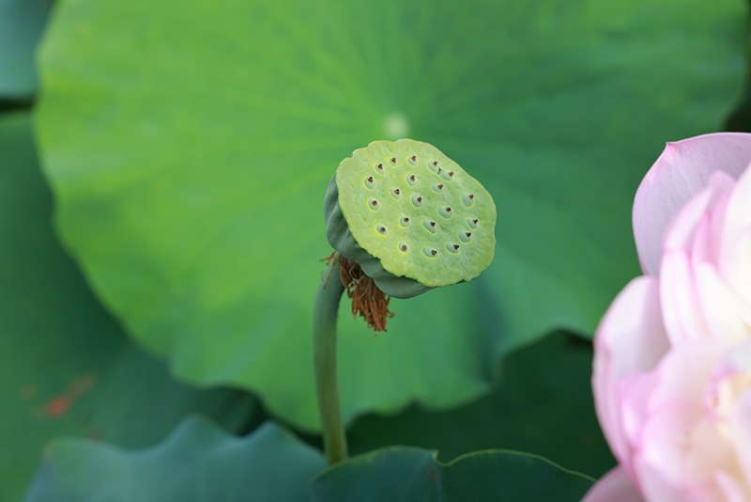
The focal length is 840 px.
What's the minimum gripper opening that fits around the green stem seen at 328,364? 13 mm.
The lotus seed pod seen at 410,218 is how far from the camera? 462 mm.
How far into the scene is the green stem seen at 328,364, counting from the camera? 526 mm.
